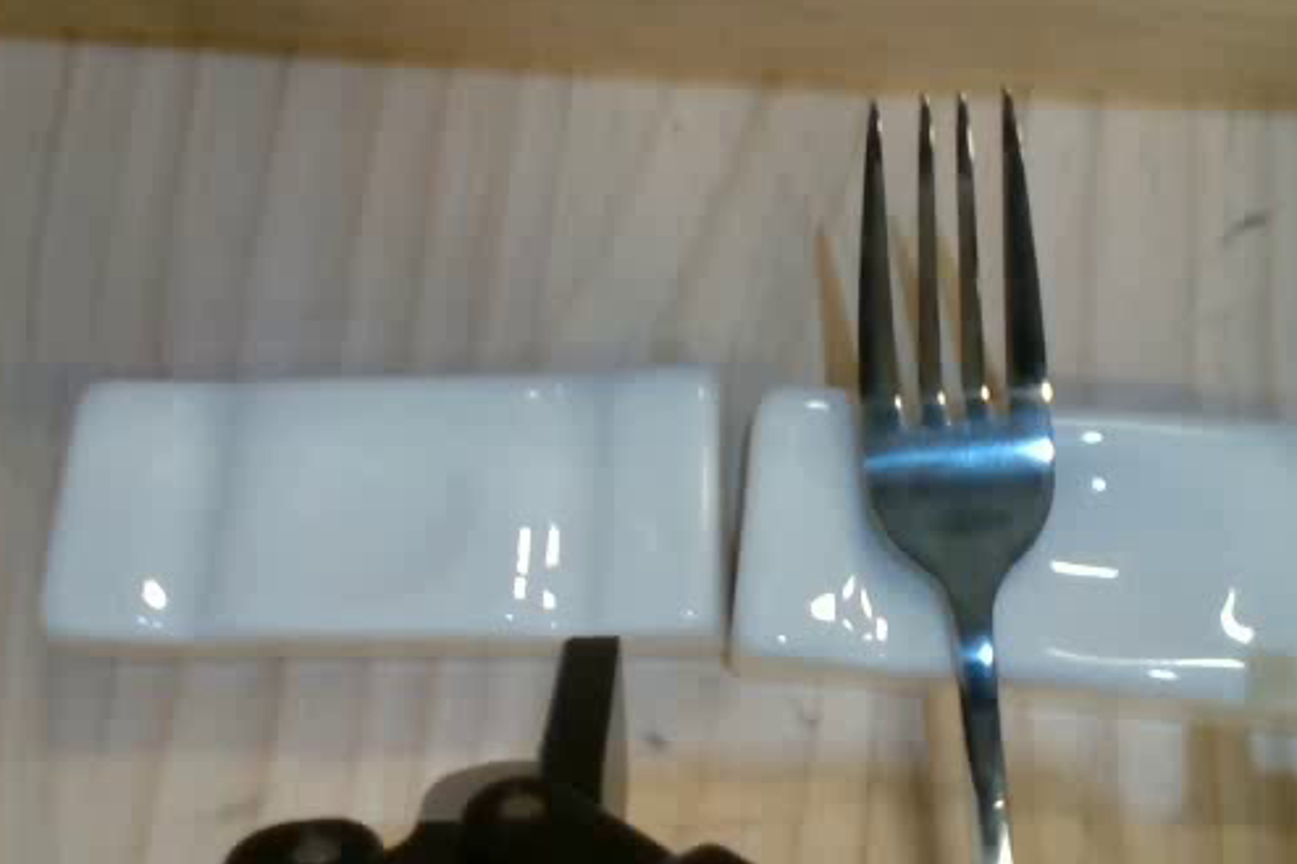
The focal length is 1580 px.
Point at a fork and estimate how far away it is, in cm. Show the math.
Location: (954, 468)
Endpoints: (878, 516), (1048, 509)
Span in pixels = sqrt((1048 - 878)^2 + (516 - 509)^2) = 170 px
Actual span: about 2.4 cm
Depth = focal length * actual span / span in pixels = 1580 * 2.4 / 170 = 22.3 cm
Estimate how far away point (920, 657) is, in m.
0.226
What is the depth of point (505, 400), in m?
0.244
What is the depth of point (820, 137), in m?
0.264
